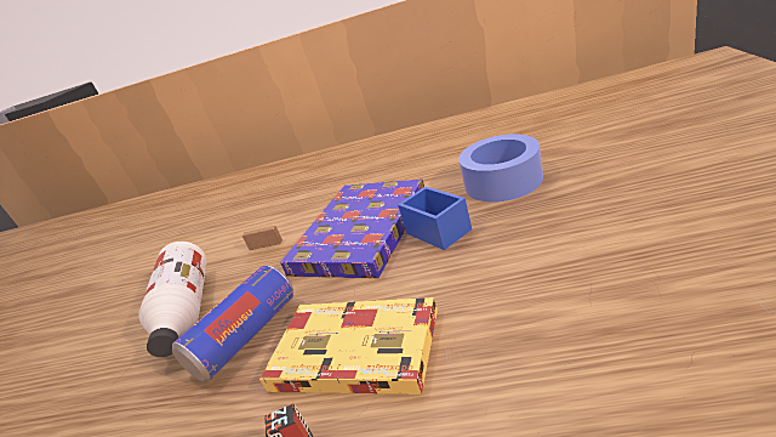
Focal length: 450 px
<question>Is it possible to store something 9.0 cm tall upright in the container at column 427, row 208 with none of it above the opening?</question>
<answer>No</answer>
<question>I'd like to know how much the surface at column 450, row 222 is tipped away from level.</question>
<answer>90°</answer>
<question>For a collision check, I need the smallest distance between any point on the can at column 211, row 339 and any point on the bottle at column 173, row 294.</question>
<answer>1.5 cm</answer>
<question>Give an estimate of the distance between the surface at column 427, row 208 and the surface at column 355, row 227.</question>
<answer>9.9 cm</answer>
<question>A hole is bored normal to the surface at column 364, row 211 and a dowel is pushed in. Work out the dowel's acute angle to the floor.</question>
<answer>90°</answer>
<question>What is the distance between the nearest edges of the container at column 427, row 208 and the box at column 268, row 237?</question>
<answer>20.0 cm</answer>
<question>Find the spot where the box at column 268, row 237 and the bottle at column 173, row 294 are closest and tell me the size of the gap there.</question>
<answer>5.7 cm</answer>
